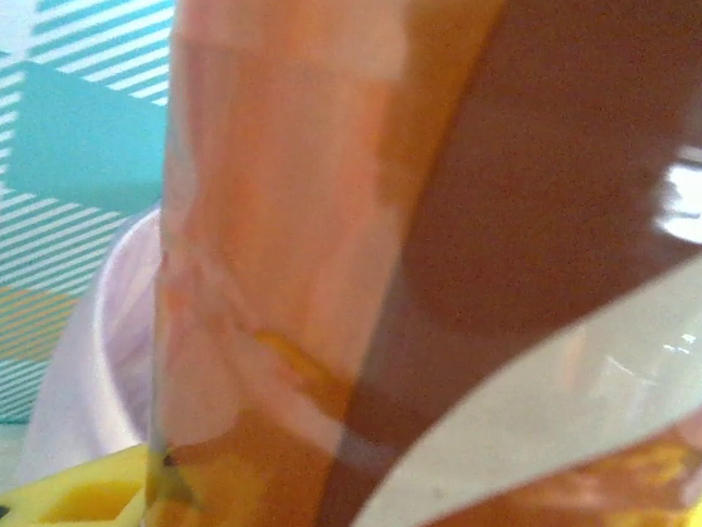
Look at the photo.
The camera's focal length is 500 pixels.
the point at (x=137, y=239) camera distance: 11.5 in
extra camera distance the point at (x=69, y=91) compared to the point at (x=111, y=410): 2.6 in
Euclidean distance the point at (x=69, y=91) to the point at (x=117, y=94): 0.9 in
the point at (x=142, y=162) camera range: 12.5 in
the point at (x=117, y=94) distance from lens: 11.1 in
the point at (x=130, y=91) range from camera: 11.1 in
